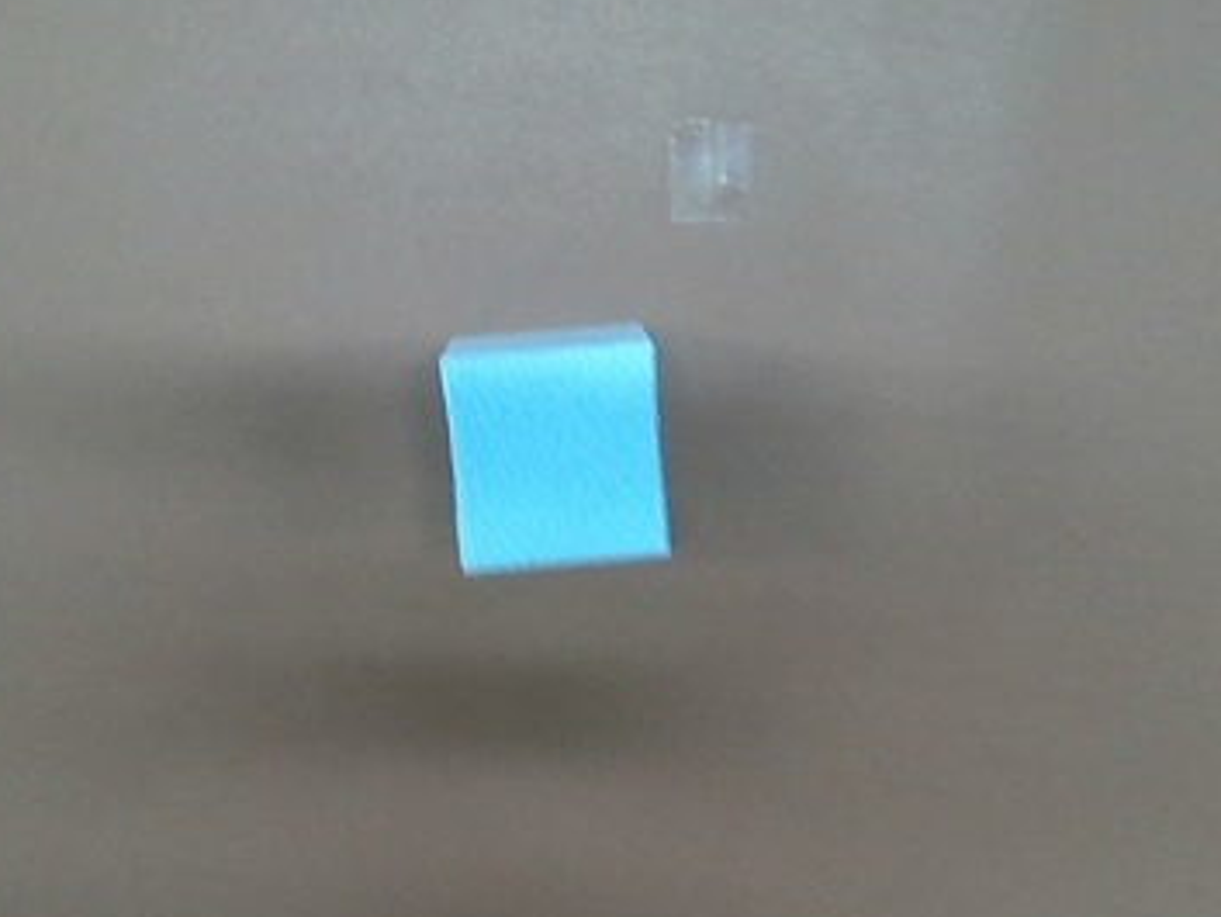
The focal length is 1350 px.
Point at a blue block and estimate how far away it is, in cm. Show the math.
Location: (555, 413)
Edges: (454, 457), (657, 442)
Apparent span = sqrt((657 - 454)^2 + (457 - 442)^2) = 204 px
True span ≈ 5.7 cm
Depth = focal length * true span / apparent span = 1350 * 5.7 / 204 = 37.7 cm
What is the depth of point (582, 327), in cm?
42.6
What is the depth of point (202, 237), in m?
0.420
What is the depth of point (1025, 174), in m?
0.412
